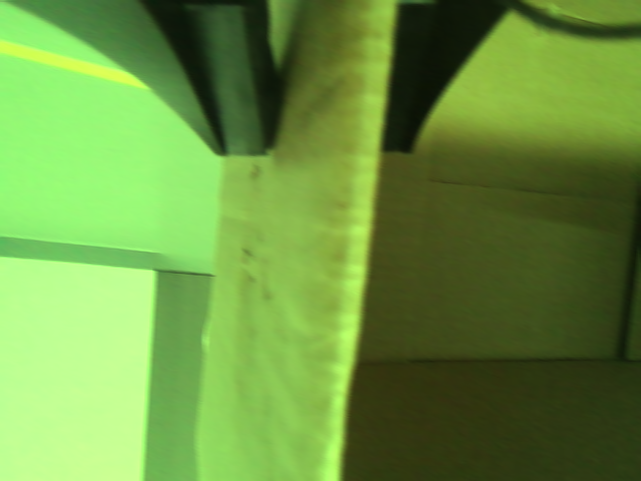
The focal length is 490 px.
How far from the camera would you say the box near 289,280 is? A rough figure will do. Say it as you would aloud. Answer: Ten centimetres
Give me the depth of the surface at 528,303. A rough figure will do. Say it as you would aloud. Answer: Thirty-nine centimetres
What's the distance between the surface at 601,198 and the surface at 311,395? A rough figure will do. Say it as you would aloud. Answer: Forty-one centimetres
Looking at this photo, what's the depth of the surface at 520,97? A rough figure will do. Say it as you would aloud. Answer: Thirty-six centimetres
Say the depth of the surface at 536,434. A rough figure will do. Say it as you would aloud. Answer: Twenty-six centimetres
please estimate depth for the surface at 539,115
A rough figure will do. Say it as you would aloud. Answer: Thirty-six centimetres
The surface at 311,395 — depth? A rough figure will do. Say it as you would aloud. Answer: Nine centimetres
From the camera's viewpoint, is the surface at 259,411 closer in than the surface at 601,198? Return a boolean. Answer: True
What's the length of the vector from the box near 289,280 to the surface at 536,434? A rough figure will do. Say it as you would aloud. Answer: Twenty-two centimetres
